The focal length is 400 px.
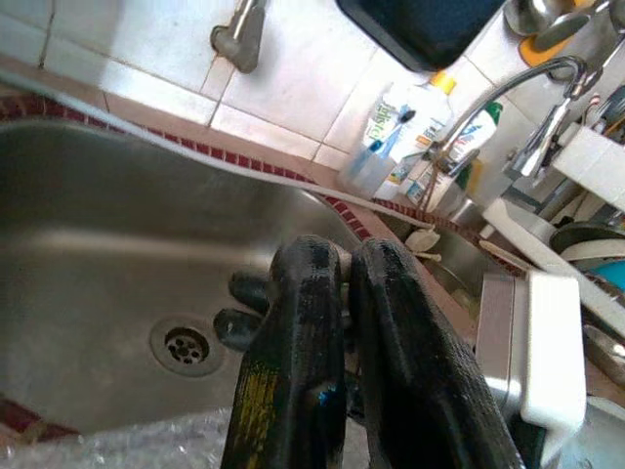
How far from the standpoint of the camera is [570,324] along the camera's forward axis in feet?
0.368

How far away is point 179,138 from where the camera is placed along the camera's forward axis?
1.481 feet

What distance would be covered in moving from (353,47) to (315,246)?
545 millimetres

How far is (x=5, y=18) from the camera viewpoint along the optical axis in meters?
0.362

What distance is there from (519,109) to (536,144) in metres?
0.261

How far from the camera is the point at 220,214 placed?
521mm

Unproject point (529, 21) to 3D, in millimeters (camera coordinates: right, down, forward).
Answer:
(341, -340, 631)

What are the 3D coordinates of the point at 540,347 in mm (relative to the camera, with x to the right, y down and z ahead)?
(62, 31, 109)

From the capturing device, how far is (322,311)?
0.069 meters

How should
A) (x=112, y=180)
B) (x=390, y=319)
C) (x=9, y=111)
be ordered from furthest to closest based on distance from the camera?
(x=112, y=180) > (x=9, y=111) > (x=390, y=319)

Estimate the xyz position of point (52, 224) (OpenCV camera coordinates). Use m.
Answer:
(-0.273, -0.010, 0.406)

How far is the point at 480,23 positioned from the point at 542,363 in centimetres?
62.9

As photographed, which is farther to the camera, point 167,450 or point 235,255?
point 235,255

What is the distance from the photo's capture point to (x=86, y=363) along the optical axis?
35.1cm

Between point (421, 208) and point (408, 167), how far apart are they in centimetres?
15.4

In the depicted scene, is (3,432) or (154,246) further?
(154,246)

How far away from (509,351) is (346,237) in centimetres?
43.2

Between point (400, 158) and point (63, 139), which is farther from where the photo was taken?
point (400, 158)

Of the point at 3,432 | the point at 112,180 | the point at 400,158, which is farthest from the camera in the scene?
the point at 400,158

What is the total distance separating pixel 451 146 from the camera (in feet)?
2.492

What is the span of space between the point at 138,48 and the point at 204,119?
0.116m

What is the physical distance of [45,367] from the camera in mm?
326

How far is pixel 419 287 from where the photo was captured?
0.250ft
